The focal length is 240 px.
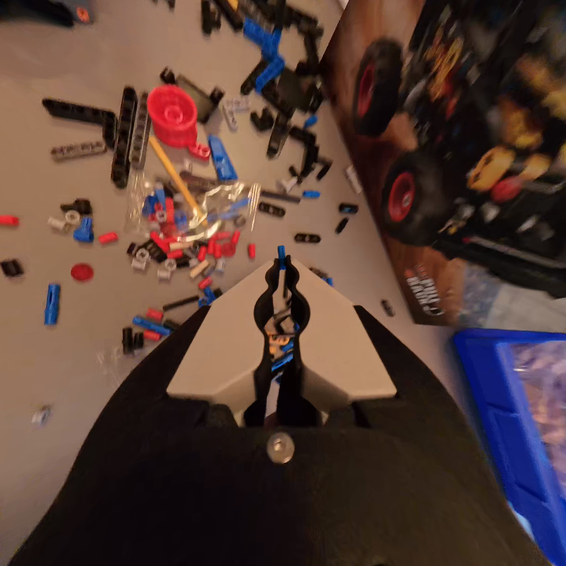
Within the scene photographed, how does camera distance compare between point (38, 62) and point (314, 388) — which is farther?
point (38, 62)

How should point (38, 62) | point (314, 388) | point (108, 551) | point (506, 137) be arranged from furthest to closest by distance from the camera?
1. point (38, 62)
2. point (506, 137)
3. point (314, 388)
4. point (108, 551)

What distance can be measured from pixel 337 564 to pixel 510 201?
0.18 m

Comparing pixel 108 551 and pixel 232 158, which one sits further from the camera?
pixel 232 158

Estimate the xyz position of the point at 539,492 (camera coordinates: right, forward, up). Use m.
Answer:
(0.210, 0.195, -0.172)

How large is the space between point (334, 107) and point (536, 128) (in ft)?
0.52

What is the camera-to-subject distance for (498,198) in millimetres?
138

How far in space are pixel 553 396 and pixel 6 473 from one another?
41.2 centimetres

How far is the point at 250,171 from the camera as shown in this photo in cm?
19.5

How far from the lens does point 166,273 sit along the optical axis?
0.527ft

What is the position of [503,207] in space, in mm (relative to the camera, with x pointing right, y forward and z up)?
(128, 138, 44)

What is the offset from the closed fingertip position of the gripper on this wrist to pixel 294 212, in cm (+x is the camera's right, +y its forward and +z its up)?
(0.9, 5.1, 4.6)

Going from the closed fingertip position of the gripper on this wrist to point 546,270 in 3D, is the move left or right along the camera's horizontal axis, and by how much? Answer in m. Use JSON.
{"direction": "right", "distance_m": 0.144}

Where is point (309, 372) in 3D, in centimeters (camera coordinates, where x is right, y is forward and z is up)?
(0.8, 7.0, -2.6)

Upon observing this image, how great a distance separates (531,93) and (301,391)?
0.565 ft

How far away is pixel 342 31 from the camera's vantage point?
0.19 metres

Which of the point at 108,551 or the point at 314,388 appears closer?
the point at 108,551

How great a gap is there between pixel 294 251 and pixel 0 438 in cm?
21.1

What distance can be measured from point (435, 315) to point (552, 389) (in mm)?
142

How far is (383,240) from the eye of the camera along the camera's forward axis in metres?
0.23

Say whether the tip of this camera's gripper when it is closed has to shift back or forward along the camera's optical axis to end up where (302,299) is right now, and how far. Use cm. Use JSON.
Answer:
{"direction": "back", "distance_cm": 5.3}

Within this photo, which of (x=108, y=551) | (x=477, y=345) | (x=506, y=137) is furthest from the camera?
(x=477, y=345)

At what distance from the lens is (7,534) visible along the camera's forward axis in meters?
0.13

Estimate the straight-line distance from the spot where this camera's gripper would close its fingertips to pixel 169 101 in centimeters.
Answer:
13.7

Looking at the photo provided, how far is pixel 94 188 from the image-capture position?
0.519 ft

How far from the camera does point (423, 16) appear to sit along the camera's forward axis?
0.14 metres

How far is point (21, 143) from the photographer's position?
148 mm
